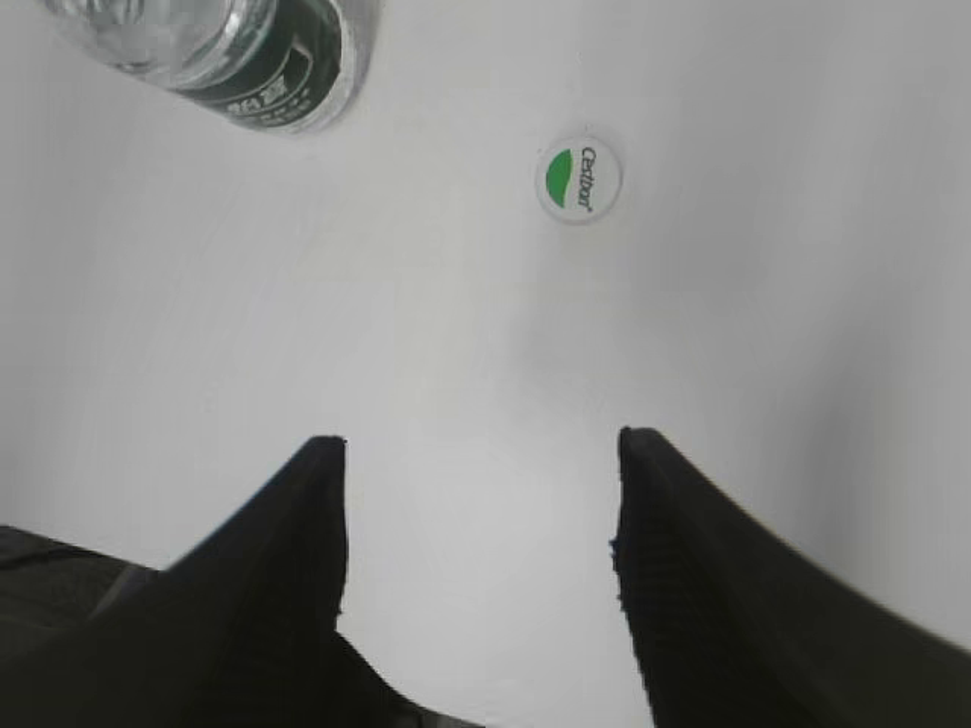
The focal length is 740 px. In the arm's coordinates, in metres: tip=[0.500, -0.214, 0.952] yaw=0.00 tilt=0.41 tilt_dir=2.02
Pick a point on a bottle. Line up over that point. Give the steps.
Bottle: pixel (275, 64)
Spot straight below the gripper: (554, 373)
Offset right in the picture ~ -0.081 m
Offset up in the picture ~ 0.102 m
Picture right, in the arm's axes = (cos(yaw), sin(yaw)) = (cos(0.00), sin(0.00)) = (1.000, 0.000)
Picture up, in the arm's axes = (-sin(yaw), cos(yaw)) = (0.000, 1.000)
Move = offset right * picture right + offset up * picture up = -0.081 * (1.000, 0.000) + 0.102 * (0.000, 1.000) = (-0.081, 0.102) m
Target = tip + move = (0.500, -0.214) + (-0.081, 0.102) = (0.419, -0.112) m
Length of the move = sqrt((-0.081)**2 + 0.102**2) = 0.130 m
Lined up already (within 0.02 m)? 0.130 >= 0.02, so no
